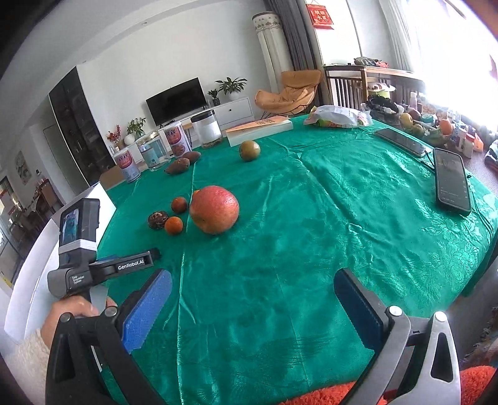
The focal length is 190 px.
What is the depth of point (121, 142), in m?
2.488
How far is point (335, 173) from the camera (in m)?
0.323
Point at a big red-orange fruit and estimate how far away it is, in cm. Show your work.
Location: (213, 207)
Edges: (197, 192), (231, 226)
Apparent size = √((231 - 197)² + (226 - 192)²) = 48 px
True size ≈ 6.8 cm
Distance = focal length · true size / apparent size = 190 · 6.8 / 48 = 26.9 cm
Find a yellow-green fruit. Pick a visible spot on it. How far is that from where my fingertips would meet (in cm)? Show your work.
Where the fingertips would meet: pixel (253, 267), depth ≈ 12.9 cm
Yellow-green fruit: pixel (249, 149), depth ≈ 41.8 cm
Forward = object depth - fingertip depth = 41.8 - 12.9 = 28.9 cm
Right of the fingertips ≈ -0.6 cm
Down from the fingertips ≈ -18.3 cm
Straight-line distance = √(forward² + right² + down²) = √(28.9² + (-0.6)² + (-18.3)²) = 34.2 cm
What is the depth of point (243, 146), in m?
0.422
